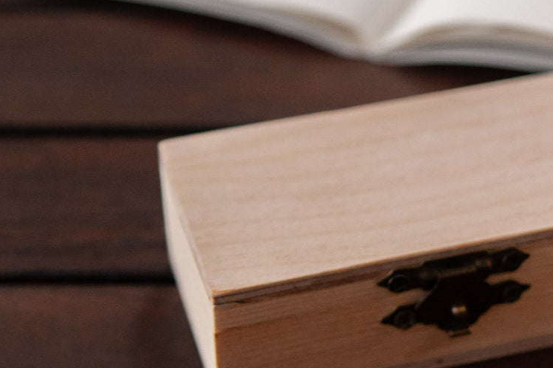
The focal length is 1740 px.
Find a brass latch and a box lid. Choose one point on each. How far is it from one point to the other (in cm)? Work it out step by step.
Brass latch: pixel (455, 289), depth: about 38.5 cm
Box lid: pixel (413, 180), depth: about 39.9 cm
Difference in the image plane: about 2.7 cm
Depth difference = 39.9 - 38.5 = 1.4 cm
Total distance = sqrt(difference in the image plane^2 + depth difference^2) = sqrt(2.7^2 + 1.4^2) = 3.0 cm
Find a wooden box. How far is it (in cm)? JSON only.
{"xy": [426, 231], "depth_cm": 38.6}
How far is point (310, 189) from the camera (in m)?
0.40
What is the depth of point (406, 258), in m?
0.38
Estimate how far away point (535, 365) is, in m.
0.40
